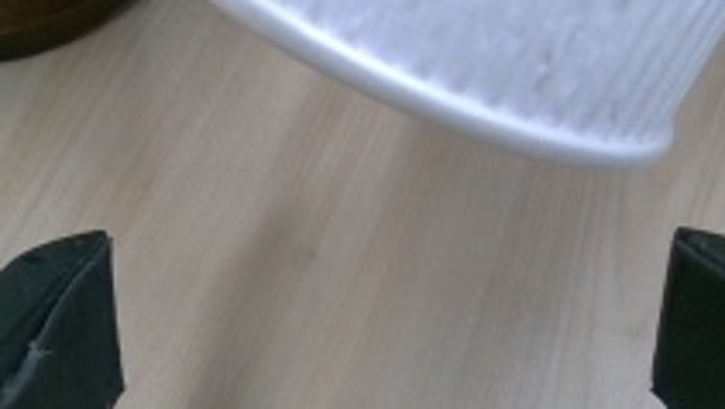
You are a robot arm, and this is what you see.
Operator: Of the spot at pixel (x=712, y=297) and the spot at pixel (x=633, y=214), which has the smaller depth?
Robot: the spot at pixel (x=712, y=297)
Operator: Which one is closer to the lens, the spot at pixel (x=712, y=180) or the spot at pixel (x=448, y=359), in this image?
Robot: the spot at pixel (x=448, y=359)
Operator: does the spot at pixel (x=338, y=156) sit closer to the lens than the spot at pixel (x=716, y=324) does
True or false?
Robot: false
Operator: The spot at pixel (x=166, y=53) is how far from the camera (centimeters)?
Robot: approx. 18.5 centimeters
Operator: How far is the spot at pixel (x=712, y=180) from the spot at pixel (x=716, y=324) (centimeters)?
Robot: approx. 14.7 centimeters
